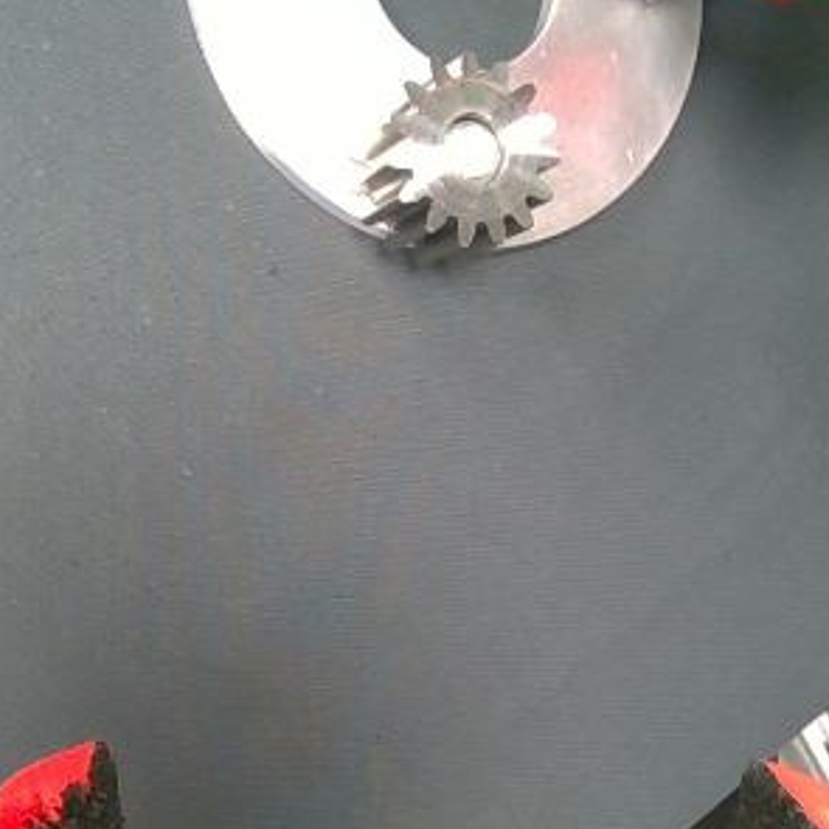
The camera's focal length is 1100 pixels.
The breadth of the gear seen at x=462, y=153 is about 42 mm.
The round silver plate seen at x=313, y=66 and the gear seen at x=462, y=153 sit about 42 mm from each other.
